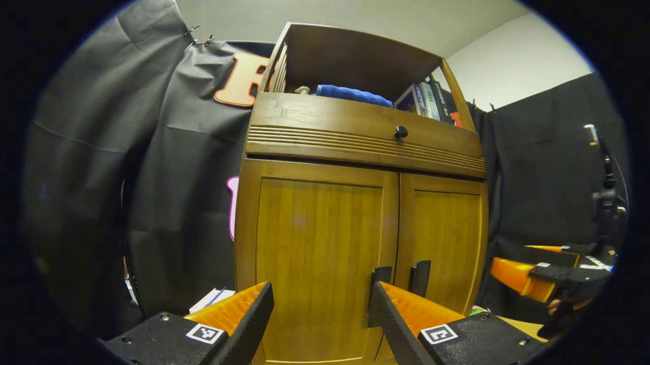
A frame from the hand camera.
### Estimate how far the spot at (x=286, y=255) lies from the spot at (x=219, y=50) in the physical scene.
It comes to 109.4 cm.

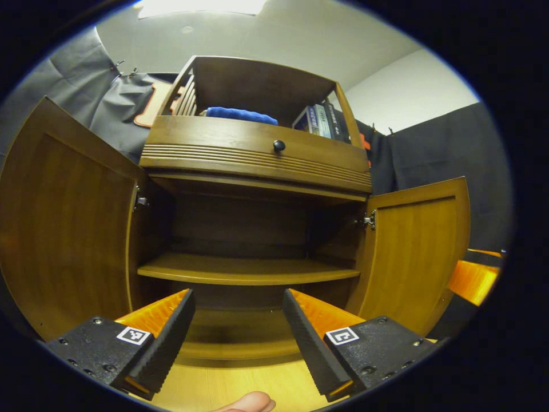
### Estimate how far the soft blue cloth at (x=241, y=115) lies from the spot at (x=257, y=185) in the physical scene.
It comes to 10.6 cm.

